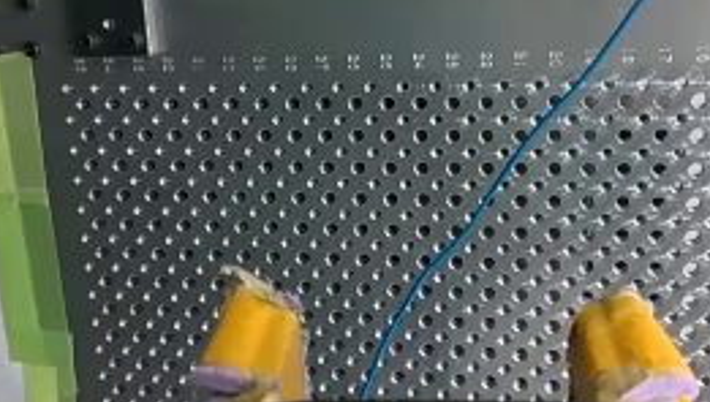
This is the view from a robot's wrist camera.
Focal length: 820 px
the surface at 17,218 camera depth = 58.1 centimetres
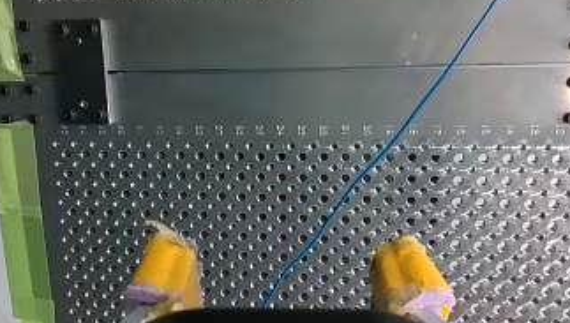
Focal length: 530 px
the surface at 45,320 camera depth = 57.5 centimetres
